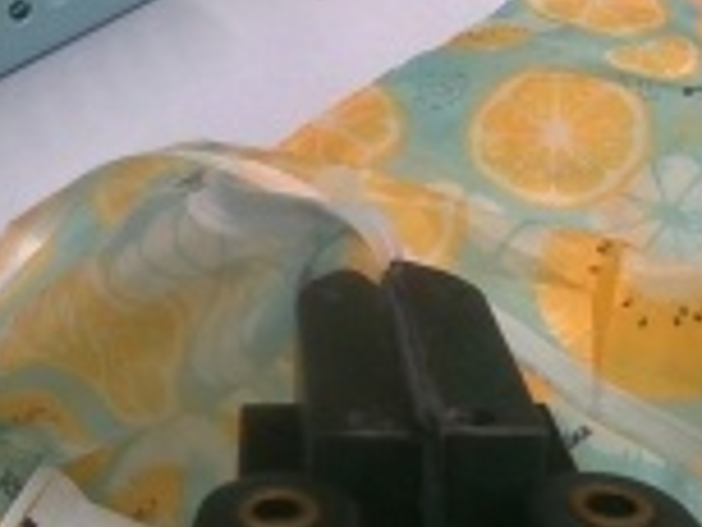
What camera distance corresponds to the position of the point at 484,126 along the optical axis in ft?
1.011

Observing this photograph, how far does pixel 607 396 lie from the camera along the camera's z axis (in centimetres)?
23.6

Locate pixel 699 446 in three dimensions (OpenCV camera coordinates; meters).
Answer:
(0.080, 0.043, 0.234)

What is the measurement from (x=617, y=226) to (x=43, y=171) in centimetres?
18.0

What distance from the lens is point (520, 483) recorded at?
3.11 inches

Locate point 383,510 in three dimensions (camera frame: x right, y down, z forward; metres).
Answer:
(0.002, 0.020, 0.080)

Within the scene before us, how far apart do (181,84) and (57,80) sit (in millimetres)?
46

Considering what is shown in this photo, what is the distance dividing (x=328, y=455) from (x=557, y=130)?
0.783ft

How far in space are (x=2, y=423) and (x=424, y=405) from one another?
156 millimetres

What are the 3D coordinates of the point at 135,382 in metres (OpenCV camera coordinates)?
(-0.044, 0.024, 0.198)

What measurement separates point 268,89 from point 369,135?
5.0cm

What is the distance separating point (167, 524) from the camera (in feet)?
0.721

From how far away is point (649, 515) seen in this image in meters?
0.072

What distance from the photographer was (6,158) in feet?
1.073

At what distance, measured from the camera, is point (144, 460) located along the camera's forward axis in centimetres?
21.2

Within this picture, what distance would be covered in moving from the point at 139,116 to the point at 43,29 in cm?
5.1

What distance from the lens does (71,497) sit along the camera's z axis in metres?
0.224

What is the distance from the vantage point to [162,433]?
0.205 metres
